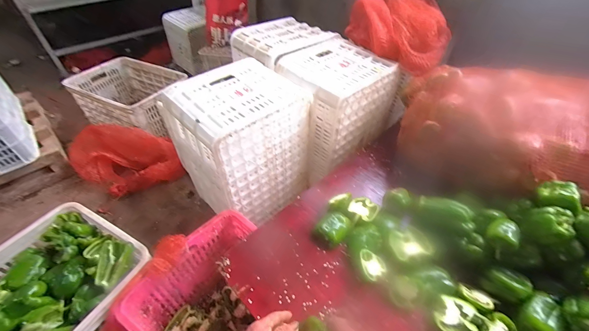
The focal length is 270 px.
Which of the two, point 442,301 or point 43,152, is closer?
point 442,301

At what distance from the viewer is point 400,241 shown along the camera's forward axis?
25.47 inches

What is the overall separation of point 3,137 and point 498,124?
1.511m

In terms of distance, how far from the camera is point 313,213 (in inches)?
29.50

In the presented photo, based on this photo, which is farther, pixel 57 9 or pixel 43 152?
pixel 57 9

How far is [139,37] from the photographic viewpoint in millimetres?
1957

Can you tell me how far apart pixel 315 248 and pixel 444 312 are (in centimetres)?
29.8

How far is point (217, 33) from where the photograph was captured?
4.930ft

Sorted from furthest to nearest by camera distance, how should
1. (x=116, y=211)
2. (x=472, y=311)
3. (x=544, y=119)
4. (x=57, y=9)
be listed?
(x=57, y=9) → (x=116, y=211) → (x=544, y=119) → (x=472, y=311)

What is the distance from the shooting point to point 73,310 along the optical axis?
601 millimetres

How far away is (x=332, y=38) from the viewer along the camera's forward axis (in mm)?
1038

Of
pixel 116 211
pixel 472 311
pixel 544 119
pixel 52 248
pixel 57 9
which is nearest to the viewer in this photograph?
pixel 472 311

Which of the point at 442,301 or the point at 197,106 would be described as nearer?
the point at 442,301

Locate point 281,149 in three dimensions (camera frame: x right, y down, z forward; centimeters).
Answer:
(-4.1, -5.0, 85.6)

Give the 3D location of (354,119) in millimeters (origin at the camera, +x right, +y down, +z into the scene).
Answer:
(200, -154, 899)

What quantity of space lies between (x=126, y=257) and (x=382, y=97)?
0.897 m

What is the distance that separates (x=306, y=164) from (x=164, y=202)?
61.6cm

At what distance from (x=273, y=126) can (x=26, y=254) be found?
2.316ft

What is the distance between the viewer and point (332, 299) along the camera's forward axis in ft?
1.956

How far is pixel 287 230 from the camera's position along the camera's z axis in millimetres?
717

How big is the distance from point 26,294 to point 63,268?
2.92 inches

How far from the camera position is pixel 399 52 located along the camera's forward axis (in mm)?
865

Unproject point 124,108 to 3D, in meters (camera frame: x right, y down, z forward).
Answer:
(-0.757, -0.254, 1.210)
